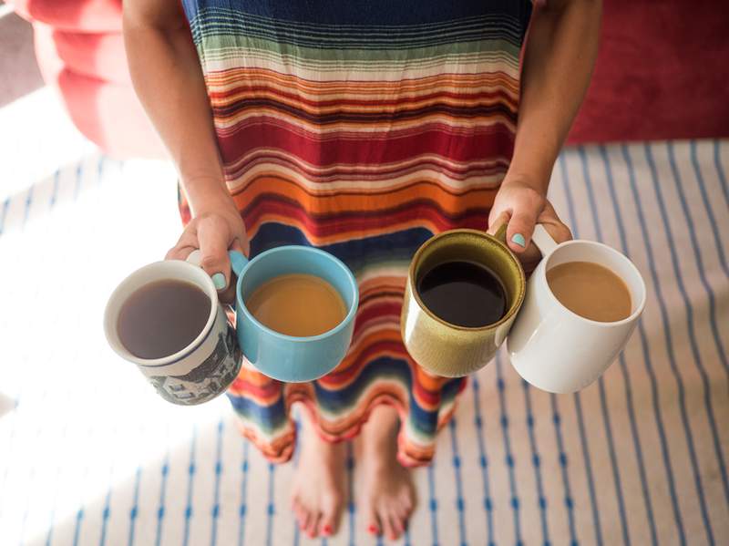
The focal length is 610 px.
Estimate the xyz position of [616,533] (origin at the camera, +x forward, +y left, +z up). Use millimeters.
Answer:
(1182, -488, -505)

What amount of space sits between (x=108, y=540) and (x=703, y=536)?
3.75ft

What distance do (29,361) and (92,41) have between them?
0.68 metres

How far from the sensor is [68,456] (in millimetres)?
1224

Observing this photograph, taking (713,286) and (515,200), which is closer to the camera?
(515,200)

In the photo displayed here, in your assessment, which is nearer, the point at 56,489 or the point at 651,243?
the point at 56,489

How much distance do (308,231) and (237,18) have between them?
0.27 metres

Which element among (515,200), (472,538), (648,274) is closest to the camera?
(515,200)

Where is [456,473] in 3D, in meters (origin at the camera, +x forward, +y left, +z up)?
(1.24, -0.19, -0.41)

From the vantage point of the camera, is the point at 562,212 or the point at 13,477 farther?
the point at 562,212

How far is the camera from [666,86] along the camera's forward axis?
1438mm

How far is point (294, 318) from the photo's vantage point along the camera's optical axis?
23.7 inches

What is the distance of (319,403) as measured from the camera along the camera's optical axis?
1.04 m

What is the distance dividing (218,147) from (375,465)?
0.77 meters

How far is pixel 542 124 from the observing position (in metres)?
0.66

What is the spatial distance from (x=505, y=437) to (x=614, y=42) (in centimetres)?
94

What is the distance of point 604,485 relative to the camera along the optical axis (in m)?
1.22

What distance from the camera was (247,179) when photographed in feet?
2.27

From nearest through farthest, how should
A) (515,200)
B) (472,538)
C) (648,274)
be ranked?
1. (515,200)
2. (472,538)
3. (648,274)

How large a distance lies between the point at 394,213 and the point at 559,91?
0.23m

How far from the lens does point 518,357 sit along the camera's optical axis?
59 cm

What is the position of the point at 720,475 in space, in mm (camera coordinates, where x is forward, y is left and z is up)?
(1231, -718, -408)

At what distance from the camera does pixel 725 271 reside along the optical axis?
140 centimetres
